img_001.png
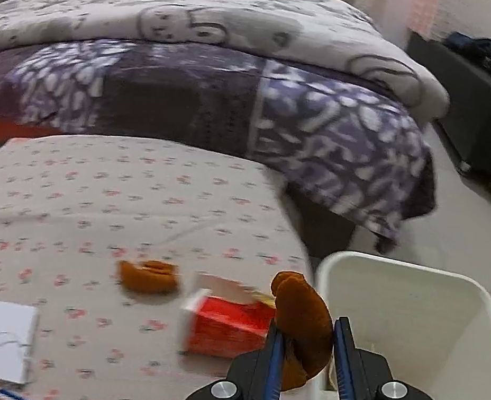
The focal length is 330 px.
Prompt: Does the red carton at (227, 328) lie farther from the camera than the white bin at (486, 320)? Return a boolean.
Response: false

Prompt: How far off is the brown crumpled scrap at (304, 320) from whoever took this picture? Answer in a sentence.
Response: The brown crumpled scrap at (304, 320) lies at roughly 101mm from the camera.

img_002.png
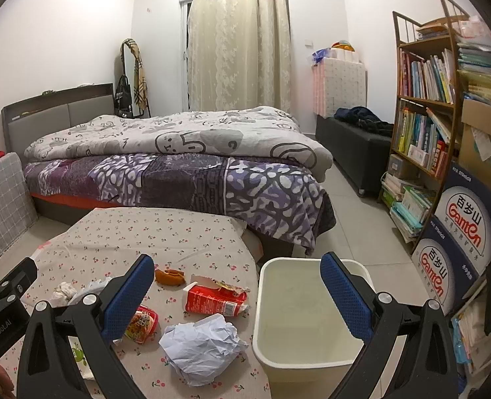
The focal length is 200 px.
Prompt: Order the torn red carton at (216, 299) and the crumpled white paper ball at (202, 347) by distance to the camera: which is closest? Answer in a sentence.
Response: Of the torn red carton at (216, 299) and the crumpled white paper ball at (202, 347), the lower depth value goes to the crumpled white paper ball.

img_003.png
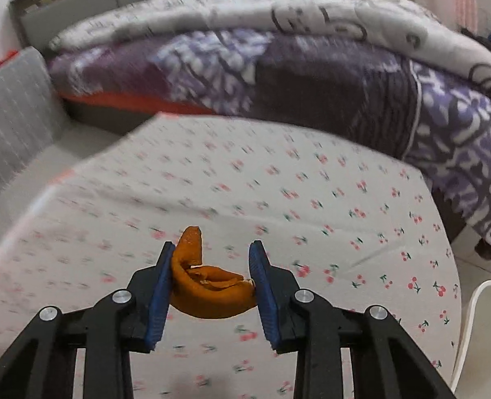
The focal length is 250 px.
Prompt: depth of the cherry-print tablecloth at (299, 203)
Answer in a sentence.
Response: The camera sees the cherry-print tablecloth at (299, 203) at a depth of 267mm.

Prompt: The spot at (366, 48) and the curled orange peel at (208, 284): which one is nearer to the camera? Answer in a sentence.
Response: Checking the spot at (366, 48) against the curled orange peel at (208, 284), the one with less depth is the curled orange peel at (208, 284).

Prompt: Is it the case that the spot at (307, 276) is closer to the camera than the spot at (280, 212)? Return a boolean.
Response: true

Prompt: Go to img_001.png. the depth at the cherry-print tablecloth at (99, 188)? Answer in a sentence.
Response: The range from the camera to the cherry-print tablecloth at (99, 188) is 371mm.

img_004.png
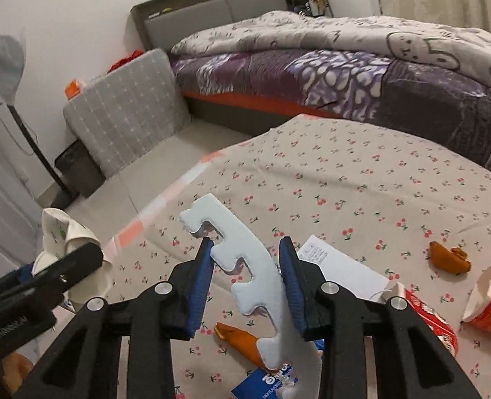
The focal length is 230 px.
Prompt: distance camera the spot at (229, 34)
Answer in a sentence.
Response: The spot at (229, 34) has a depth from the camera of 1275mm.

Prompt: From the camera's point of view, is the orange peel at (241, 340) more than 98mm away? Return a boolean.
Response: true

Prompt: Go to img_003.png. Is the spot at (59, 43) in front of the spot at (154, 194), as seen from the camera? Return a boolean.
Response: false

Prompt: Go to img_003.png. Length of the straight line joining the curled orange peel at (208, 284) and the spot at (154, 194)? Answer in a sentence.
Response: The actual distance between the curled orange peel at (208, 284) and the spot at (154, 194) is close to 219mm.

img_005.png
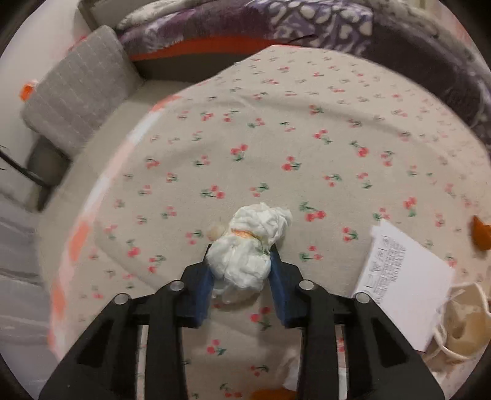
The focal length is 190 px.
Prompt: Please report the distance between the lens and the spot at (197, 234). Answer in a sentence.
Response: The spot at (197, 234) lies at roughly 141mm from the camera.

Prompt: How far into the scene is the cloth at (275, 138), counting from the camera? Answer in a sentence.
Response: The cloth at (275, 138) is at a depth of 156mm.

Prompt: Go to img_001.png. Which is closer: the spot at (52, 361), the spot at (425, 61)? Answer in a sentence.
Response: For the spot at (52, 361) versus the spot at (425, 61), closer to the camera is the spot at (52, 361).

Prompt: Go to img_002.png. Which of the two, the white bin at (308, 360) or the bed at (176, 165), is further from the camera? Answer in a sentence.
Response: When the white bin at (308, 360) and the bed at (176, 165) are compared by camera distance, the farther is the bed.

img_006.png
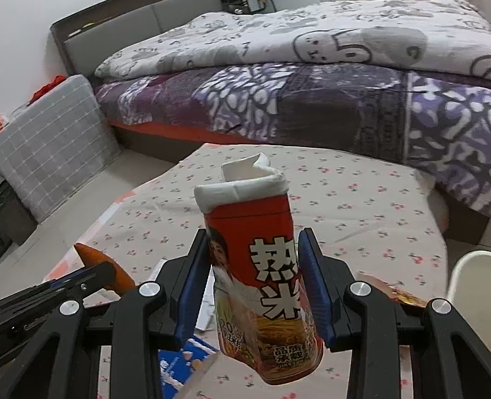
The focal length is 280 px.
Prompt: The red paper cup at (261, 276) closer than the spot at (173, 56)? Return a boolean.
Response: true

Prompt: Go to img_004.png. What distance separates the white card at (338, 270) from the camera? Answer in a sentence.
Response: The range from the camera to the white card at (338, 270) is 228mm.

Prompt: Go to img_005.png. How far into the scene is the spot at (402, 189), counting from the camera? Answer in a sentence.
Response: The z-distance from the camera to the spot at (402, 189) is 116mm.

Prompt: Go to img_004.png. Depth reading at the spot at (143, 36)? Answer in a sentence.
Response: Looking through the camera, the spot at (143, 36) is about 1230mm away.

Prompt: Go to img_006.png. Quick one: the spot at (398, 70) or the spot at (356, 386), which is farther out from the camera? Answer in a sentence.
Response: Between the spot at (356, 386) and the spot at (398, 70), the one lying at greater depth is the spot at (398, 70).

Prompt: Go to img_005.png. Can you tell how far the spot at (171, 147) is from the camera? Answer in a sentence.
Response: From where the picture was taken, the spot at (171, 147) is about 180mm away.

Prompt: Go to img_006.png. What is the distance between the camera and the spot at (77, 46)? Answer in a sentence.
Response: The camera is separated from the spot at (77, 46) by 1294mm.

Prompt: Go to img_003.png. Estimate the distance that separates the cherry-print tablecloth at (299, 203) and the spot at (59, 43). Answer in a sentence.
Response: As the crow flies, the cherry-print tablecloth at (299, 203) to the spot at (59, 43) is 1581mm.

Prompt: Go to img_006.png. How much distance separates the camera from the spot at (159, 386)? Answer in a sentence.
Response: The spot at (159, 386) lies at roughly 53mm from the camera.

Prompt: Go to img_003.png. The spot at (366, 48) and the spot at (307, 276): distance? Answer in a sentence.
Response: The vector from the spot at (366, 48) to the spot at (307, 276) has a length of 408mm.

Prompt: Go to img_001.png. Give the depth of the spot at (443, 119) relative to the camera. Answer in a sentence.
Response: The picture puts the spot at (443, 119) at a depth of 1251mm.

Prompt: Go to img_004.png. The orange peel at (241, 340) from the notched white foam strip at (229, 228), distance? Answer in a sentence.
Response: The orange peel at (241, 340) and the notched white foam strip at (229, 228) sit about 146mm from each other.

